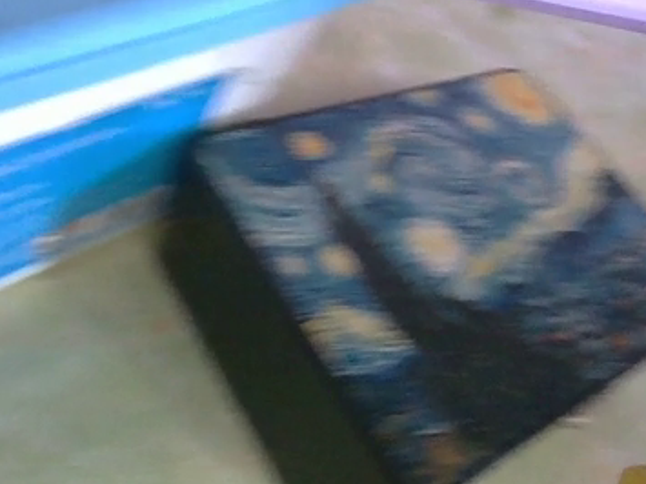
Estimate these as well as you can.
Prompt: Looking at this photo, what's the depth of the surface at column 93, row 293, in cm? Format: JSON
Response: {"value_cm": 34.2}

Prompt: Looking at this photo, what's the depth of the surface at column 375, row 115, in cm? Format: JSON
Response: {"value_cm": 36.9}

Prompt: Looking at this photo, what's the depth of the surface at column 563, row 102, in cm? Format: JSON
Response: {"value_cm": 61.9}

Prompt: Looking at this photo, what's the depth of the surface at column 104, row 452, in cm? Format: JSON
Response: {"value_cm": 30.2}

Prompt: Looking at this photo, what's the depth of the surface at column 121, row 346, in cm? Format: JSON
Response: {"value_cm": 33.3}

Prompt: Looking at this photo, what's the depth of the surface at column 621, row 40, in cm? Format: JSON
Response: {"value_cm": 72.9}

